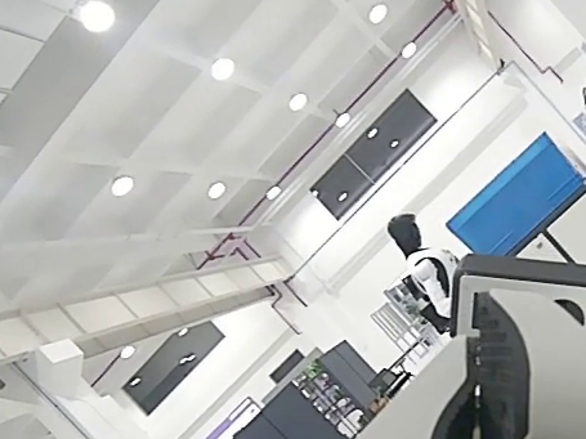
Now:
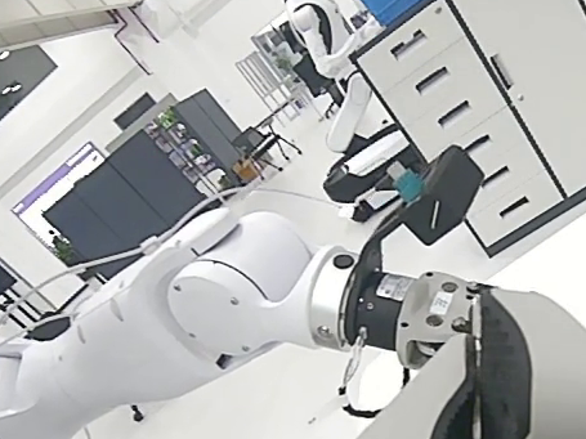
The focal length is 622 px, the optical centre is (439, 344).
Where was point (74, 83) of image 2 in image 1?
[237, 348]
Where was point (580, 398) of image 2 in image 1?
moved
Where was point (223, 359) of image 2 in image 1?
out of view
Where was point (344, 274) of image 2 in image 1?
out of view
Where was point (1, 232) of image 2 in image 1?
out of view
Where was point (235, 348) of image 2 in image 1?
out of view
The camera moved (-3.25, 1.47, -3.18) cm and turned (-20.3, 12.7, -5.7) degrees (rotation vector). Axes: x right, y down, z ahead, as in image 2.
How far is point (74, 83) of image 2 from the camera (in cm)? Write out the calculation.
Match in image 1: (237, 348)
Lens distortion: too large to triangulate
Estimated depth: about 567.1 cm
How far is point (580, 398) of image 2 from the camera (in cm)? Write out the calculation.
Match in image 1: it moved, so can't triangulate
Estimated depth: about 9.7 cm
